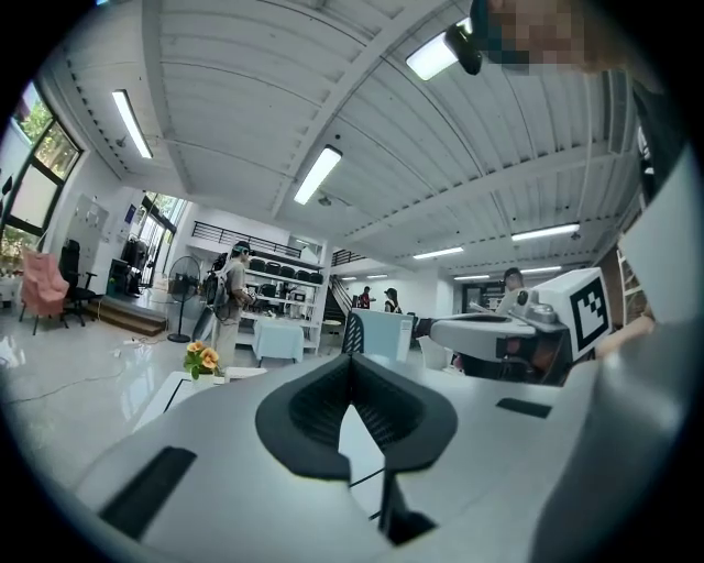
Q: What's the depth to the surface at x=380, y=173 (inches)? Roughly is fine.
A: About 81 in
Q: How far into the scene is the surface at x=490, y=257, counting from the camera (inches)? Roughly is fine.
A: About 150 in
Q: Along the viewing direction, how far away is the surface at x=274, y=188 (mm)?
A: About 2569 mm
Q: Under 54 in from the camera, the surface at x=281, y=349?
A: No
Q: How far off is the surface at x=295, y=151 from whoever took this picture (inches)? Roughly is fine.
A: About 70 in
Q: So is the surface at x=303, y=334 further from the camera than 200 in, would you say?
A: No
